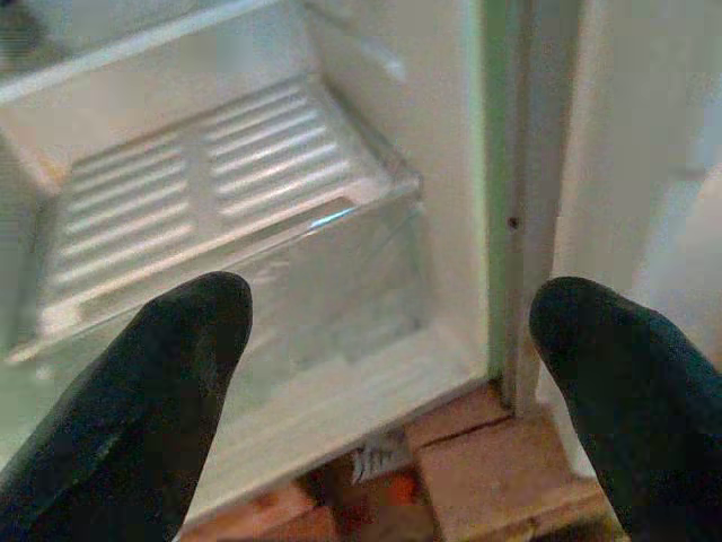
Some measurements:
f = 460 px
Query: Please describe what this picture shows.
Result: The picture shows two dark gripper fingers in front of an open, pale-coloured refrigerator with a ribbed shelf above a clear-fronted drawer, and a reddish-brown floor is visible below.
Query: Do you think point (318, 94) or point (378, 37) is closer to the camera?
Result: point (378, 37)
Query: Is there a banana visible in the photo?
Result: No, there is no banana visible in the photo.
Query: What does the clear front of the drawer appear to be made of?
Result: It appears to be made of transparent plastic.
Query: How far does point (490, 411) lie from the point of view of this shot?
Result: 21.3 inches
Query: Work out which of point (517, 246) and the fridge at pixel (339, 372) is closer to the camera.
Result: point (517, 246)
